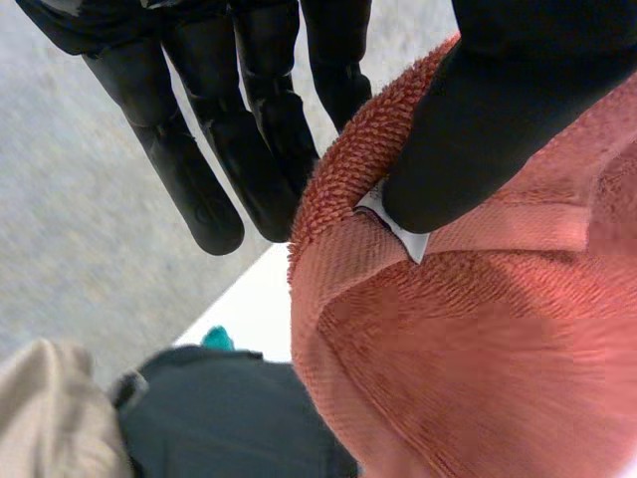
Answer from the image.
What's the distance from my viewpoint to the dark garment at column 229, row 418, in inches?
approximately 10.3 inches
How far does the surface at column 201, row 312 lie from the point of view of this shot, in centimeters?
approximately 67.7 centimeters
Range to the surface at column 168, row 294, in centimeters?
approximately 64.9 centimeters
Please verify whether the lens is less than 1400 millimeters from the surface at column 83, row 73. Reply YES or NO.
YES
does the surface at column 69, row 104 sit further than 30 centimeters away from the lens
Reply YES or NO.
YES
